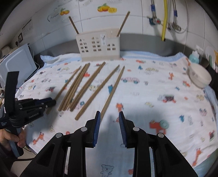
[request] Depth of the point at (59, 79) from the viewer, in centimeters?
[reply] Roughly 29.4 cm
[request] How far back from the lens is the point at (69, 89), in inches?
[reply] Roughly 9.3 in
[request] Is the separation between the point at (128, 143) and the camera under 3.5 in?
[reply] Yes
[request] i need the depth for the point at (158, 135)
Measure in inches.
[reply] Roughly 2.5 in
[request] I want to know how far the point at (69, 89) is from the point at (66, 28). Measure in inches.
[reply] Roughly 15.9 in
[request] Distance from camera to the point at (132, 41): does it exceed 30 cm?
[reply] Yes
